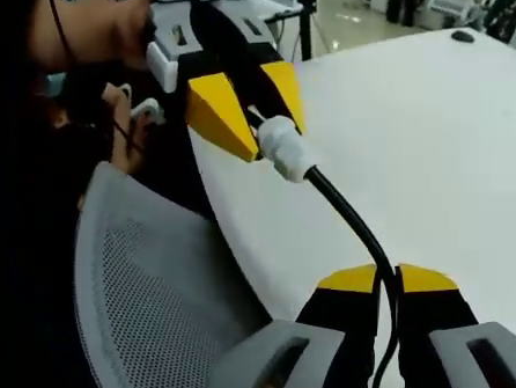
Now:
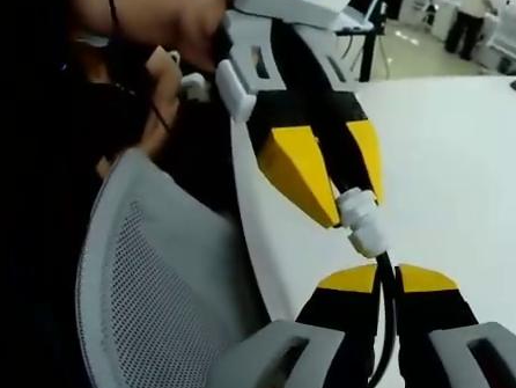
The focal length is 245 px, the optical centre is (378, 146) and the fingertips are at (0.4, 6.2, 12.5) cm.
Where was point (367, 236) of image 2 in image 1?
[286, 153]
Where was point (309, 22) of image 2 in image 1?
out of view
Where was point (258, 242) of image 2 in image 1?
[231, 228]
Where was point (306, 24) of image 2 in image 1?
out of view
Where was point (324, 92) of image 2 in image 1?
[240, 46]
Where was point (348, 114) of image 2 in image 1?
[263, 58]
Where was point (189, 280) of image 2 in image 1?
[175, 276]
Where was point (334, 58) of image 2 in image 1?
[250, 20]
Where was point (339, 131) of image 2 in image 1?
[254, 73]
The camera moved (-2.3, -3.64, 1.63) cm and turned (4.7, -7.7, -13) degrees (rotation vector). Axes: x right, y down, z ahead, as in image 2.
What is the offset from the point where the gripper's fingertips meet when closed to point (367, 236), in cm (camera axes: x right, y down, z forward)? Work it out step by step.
In image 1: (286, 153)
Lens distortion: small
With the camera's turn undone = (286, 153) rotated by (-4.7, 7.7, 13) degrees = (320, 156)
Parallax in y = 156 - 236 = -80 px
Pixels from centre = 156 - 146 = 10 px
Depth = (focal length * move down - pixels from centre * move ahead) / parallax = (245 * (-3.64) - 10 * 1.63) / (-80) = (-891.8 - 16.3) / (-80) = -908.1 / (-80) = 11.4 cm
Right of the camera: about -0.5 cm
Down from the camera: about 4.3 cm
From the fingertips = (right, down, depth) - fingertips = (-0.5, 4.3, 11.4) - (0.4, 6.2, 12.5) = (-0.9, -1.9, -1.1) cm
Between the fingers? no
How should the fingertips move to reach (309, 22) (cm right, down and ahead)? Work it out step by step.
In image 1: out of view, so can't triangulate
Estimated depth: about 14.5 cm
Right of the camera: about -4.6 cm
Down from the camera: about -8.3 cm
From the fingertips = (right, down, depth) - fingertips = (-4.6, -8.3, 14.5) - (0.4, 6.2, 12.5) = (-5.0, -14.5, 2.0) cm
Between the fingers? no
